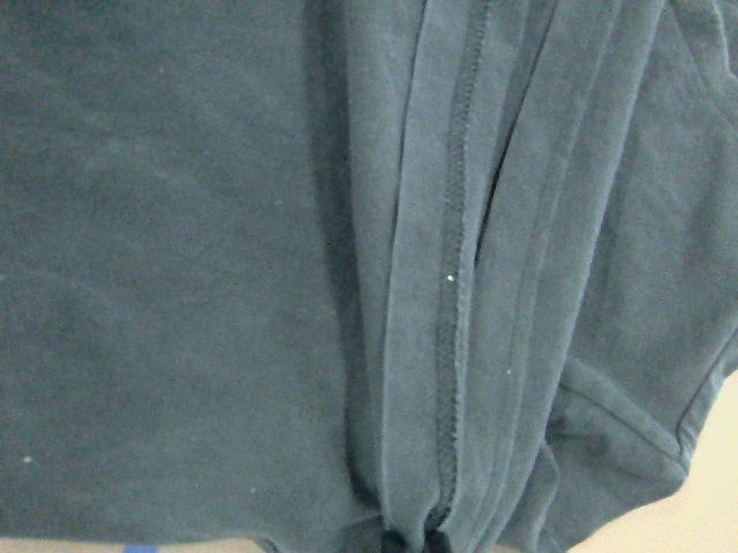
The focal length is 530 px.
camera depth of point column 247, row 17 (centimetres) ... 15.7
distance camera to point column 511, row 348 (centimetres) ... 17.2
point column 660, row 310 camera range (centimetres) ... 20.3
point column 438, row 52 depth estimate (centimetres) ... 17.0
distance between point column 599, row 123 and point column 660, row 310 (centimetres) ... 7.5
sensor-to-point column 337, row 68 distance (centimetres) ... 16.3
